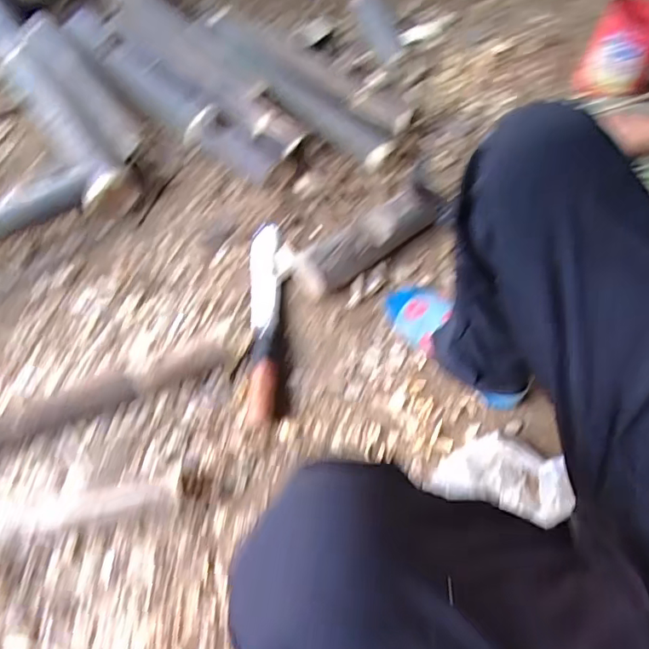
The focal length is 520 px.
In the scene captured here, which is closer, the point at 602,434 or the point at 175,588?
the point at 602,434

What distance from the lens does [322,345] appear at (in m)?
0.778

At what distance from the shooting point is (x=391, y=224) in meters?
0.824

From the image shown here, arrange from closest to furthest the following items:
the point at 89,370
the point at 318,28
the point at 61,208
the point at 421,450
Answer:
the point at 421,450
the point at 89,370
the point at 61,208
the point at 318,28

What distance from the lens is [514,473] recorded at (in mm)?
652

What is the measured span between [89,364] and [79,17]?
77.0 cm

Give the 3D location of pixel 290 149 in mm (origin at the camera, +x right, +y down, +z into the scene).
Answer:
(-59, -307, 897)

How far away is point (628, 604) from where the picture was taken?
11.52 inches

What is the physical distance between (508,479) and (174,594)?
16.40 inches

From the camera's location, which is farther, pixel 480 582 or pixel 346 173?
pixel 346 173

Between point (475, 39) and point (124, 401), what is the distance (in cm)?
108.2

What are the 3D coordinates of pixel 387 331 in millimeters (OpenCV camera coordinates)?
(96, 10, 772)

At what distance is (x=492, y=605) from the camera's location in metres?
0.251

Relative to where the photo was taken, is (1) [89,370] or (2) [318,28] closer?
(1) [89,370]

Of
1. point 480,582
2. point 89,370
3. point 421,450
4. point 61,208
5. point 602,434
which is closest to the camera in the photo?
point 480,582

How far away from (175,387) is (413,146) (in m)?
0.625

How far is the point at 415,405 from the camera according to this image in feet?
2.359

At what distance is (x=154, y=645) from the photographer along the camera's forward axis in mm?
597

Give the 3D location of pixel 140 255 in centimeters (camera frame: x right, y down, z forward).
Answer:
(-29.7, -11.3, 86.0)

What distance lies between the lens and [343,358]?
0.760 m

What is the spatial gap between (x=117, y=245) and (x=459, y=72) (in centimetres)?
79.8

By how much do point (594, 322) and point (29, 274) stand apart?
80.3cm

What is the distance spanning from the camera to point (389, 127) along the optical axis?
3.283 feet
